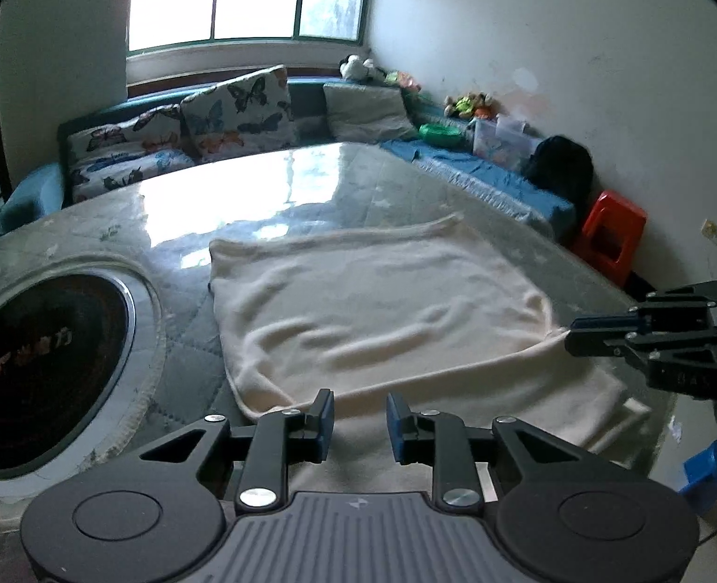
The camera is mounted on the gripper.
Looking at this photo, what's the depth of the cream garment near (382, 306)? Report lengths in centimetres. Number only.
=> 27.9
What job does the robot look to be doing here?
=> Folding a cream cloth or garment
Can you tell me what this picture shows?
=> A robot gripper is in front of a shiny table with a cream cloth on it, while another gripper reaches in from the right and a sofa with cushions sits under a window behind.
Measure how far point (253, 334) and point (366, 464) are from each other. Report lengths in centimetres. Number only.
=> 12.4
Tell me how far into the scene the red stool near (611, 237) sits, measured from the camera. Report lengths in centimetres. Number only.
=> 142.0
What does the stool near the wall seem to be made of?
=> It seems to be made of plastic.
how far away is the red stool near (611, 237) from the cream garment near (382, 306)
Report lengths in centimetres. Number only.
=> 173.6
